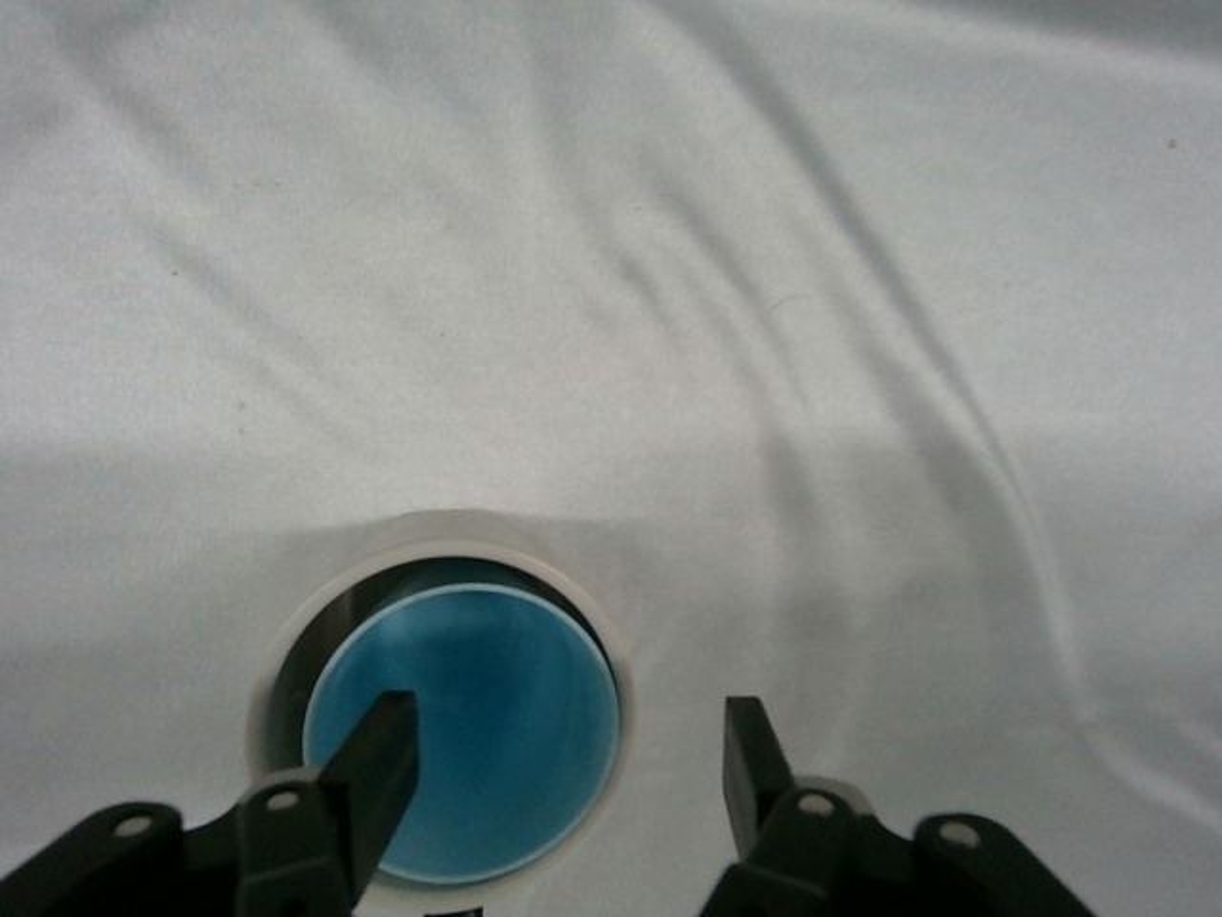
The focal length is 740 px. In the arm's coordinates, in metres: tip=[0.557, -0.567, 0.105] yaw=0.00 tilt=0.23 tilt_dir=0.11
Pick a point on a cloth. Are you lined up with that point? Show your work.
Cloth: pixel (808, 310)
Going straight down, the gripper lands at: (543, 676)
Error right in the image ≈ 0.113 m
Error up in the image ≈ 0.113 m
Image right, in the arm's axes = (cos(yaw), sin(yaw)) = (cos(0.00), sin(0.00)) = (1.000, 0.000)
Image up, in the arm's axes = (-sin(yaw), cos(yaw)) = (0.000, 1.000)
Move = error right × image right + error up × image up = 0.113 × (1.000, 0.000) + 0.113 × (0.000, 1.000) = (0.113, 0.113) m
New position = tip + move = (0.557, -0.567) + (0.113, 0.113) = (0.670, -0.454) m
Distance to move = √(0.113² + 0.113²) = 0.160 m
Lined up (within 0.02 m)? 0.160 ≥ 0.02, so no
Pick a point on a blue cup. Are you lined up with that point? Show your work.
Blue cup: pixel (516, 810)
Going straight down, the gripper lands at: (543, 676)
Error right in the image ≈ -0.009 m
Error up in the image ≈ -0.033 m
Image right, in the arm's axes = (cos(yaw), sin(yaw)) = (cos(0.00), sin(0.00)) = (1.000, 0.000)
Image up, in the arm's axes = (-sin(yaw), cos(yaw)) = (0.000, 1.000)
Move = error right × image right + error up × image up = -0.009 × (1.000, 0.000) + (-0.033) × (0.000, 1.000) = (-0.009, -0.033) m
New position = tip + move = (0.557, -0.567) + (-0.009, -0.033) = (0.548, -0.600) m
Distance to move = √((-0.009)² + (-0.033)²) = 0.034 m
Lined up (within 0.02 m)? 0.034 ≥ 0.02, so no
